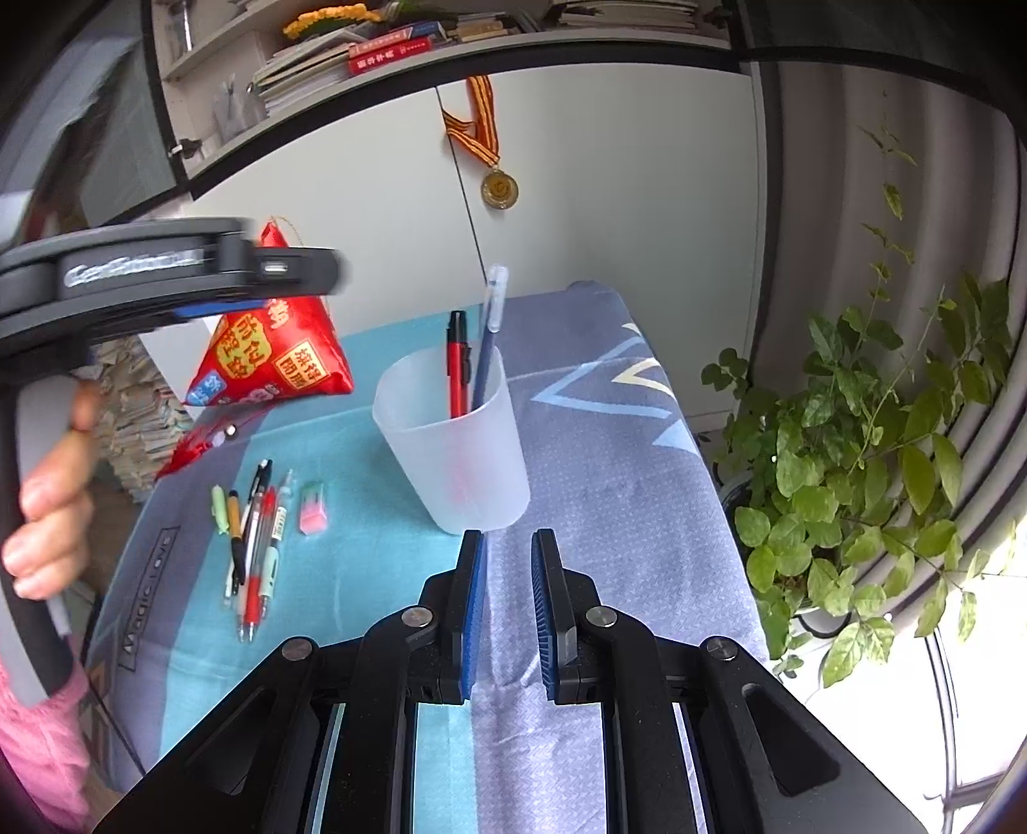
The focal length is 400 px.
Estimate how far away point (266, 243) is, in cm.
32.1
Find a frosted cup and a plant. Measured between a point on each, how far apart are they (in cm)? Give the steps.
Frosted cup: at (465, 470), depth ≈ 19.6 cm
Plant: at (846, 485), depth ≈ 33.7 cm
Offset across the image ≈ 41.9 cm
Depth offset = 33.7 - 19.6 = 14.1 cm
Straight-line distance = sqrt(offset across the image^2 + depth offset^2) = sqrt(41.9^2 + 14.1^2) = 44.2 cm
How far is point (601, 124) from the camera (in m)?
0.451
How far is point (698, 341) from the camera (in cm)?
73.4
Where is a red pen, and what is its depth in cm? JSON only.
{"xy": [457, 351], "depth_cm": 20.7}
